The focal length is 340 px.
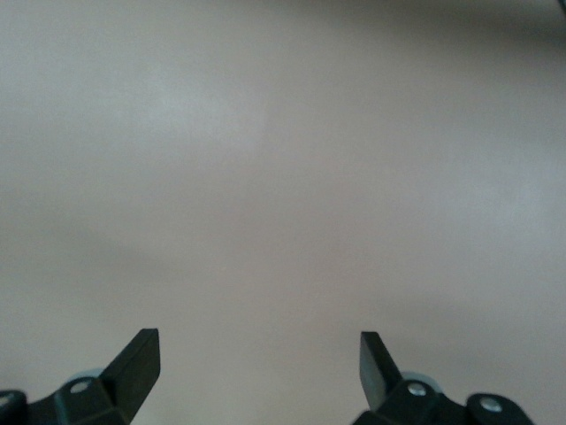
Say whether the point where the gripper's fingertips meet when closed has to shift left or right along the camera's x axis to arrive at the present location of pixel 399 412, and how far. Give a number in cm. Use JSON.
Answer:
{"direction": "right", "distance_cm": 4.3}

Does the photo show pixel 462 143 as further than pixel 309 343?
No

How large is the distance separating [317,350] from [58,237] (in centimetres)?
48.6

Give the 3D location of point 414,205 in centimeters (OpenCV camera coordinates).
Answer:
(20.2, -1.3, 53.5)

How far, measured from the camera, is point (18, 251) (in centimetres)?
60.0

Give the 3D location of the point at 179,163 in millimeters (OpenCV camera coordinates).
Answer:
(-176, -84, 566)

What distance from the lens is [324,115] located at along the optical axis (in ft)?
1.763

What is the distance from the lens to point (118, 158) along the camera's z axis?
1.879 ft

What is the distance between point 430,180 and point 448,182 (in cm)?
2.8

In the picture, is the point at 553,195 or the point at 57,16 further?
the point at 57,16

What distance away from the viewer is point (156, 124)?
56.3cm

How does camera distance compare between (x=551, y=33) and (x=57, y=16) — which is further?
(x=57, y=16)

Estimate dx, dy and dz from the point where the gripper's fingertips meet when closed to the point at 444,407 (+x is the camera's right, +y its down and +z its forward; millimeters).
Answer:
(59, -2, -62)

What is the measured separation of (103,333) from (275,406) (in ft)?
1.072

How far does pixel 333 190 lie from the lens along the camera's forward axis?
54.6 centimetres

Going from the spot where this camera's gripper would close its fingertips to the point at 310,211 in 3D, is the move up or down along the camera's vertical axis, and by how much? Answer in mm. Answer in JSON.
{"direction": "up", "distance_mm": 64}

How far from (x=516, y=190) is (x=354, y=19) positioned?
1.189ft

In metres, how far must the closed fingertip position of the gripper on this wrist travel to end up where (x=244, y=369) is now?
0.467

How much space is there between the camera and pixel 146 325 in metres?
0.589

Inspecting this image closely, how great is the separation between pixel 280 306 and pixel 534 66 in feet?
1.751

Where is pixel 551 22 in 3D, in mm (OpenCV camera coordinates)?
(388, -279, 497)

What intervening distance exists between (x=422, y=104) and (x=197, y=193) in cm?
38.2

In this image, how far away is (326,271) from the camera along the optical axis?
55.6 cm

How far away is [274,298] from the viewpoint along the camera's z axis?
0.568m

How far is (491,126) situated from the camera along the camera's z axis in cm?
51.5
